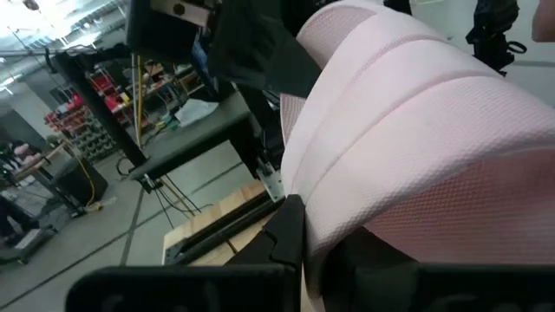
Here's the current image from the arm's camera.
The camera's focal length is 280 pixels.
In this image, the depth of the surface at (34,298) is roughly 2.589 metres.
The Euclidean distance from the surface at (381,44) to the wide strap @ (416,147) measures 0.047 metres.
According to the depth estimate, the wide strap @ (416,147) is 0.070 metres from the camera.
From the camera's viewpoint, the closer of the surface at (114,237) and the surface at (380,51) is the surface at (380,51).
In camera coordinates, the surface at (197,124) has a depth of 1.060 metres.
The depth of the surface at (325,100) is 0.109 metres.
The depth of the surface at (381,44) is 0.098 metres.
